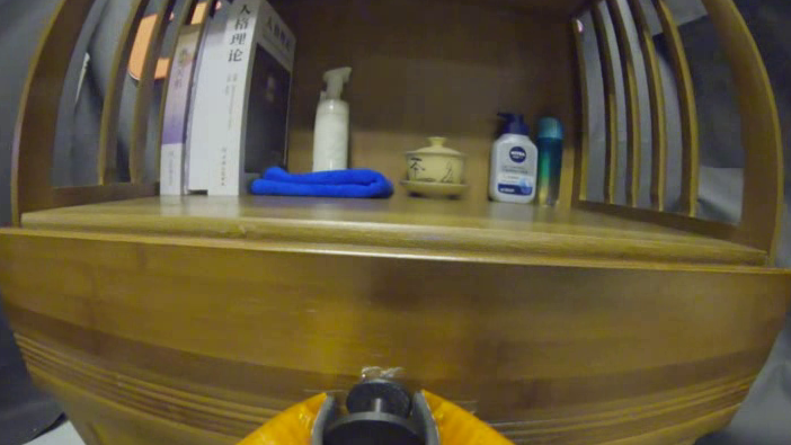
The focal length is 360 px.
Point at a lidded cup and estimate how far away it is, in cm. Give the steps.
Position in the image: (434, 167)
Edges: (406, 167), (464, 167)
Span in the image = 464 − 406 = 58 px
True span ≈ 6.8 cm
Depth = focal length × true span / span in the image = 360 × 6.8 / 58 = 42.2 cm
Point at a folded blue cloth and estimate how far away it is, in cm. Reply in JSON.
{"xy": [321, 183], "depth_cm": 35.0}
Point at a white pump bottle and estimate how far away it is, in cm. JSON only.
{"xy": [331, 119], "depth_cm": 42.1}
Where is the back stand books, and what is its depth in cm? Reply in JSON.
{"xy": [223, 97], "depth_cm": 31.2}
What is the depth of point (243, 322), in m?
0.154
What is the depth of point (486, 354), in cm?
15.4
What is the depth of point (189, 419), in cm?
16.3
